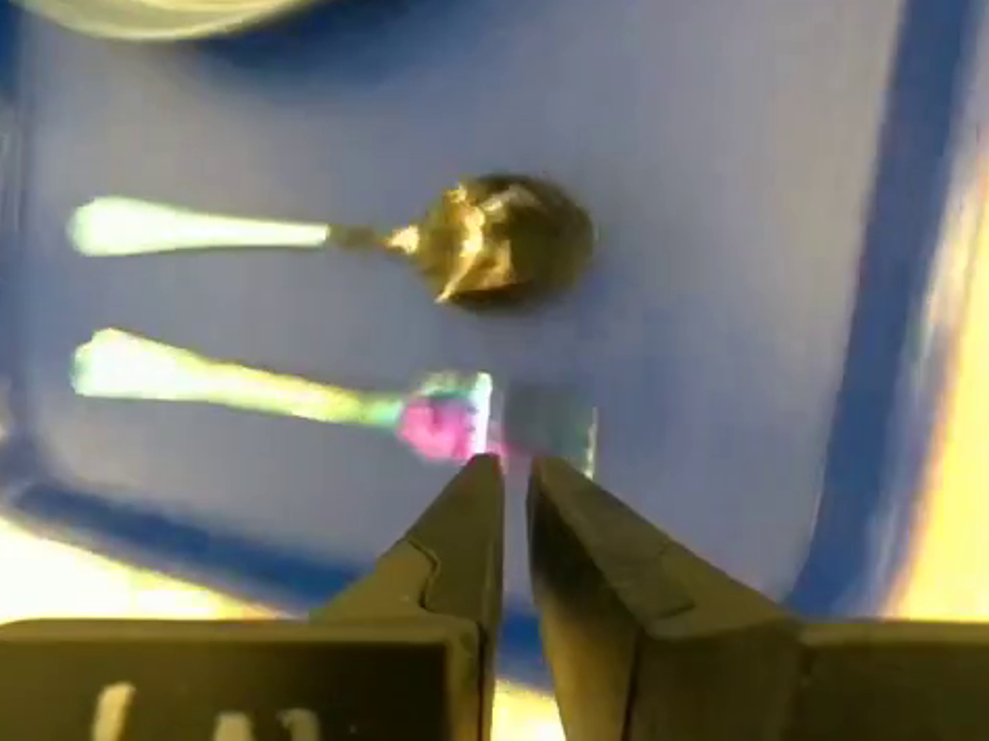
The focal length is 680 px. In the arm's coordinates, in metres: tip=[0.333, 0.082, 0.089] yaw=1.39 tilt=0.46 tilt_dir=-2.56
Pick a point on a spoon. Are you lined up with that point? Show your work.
Spoon: pixel (495, 247)
Where the gripper would land: (592, 421)
Gap right in the image ≈ -0.023 m
Gap up in the image ≈ 0.049 m
Image right, in the arm's axes = (cos(yaw), sin(yaw)) = (cos(1.39), sin(1.39)) = (0.180, 0.984)
Image up, in the arm's axes = (-sin(yaw), cos(yaw)) = (-0.984, 0.180)
Move = gap right × image right + gap up × image up = -0.023 × (0.180, 0.984) + 0.049 × (-0.984, 0.180) = (-0.052, -0.014) m
New position = tip + move = (0.333, 0.082) + (-0.052, -0.014) = (0.281, 0.068) m
Distance to move = √((-0.052)² + (-0.014)²) = 0.054 m
Lined up (within 0.02 m)? 0.054 ≥ 0.02, so no
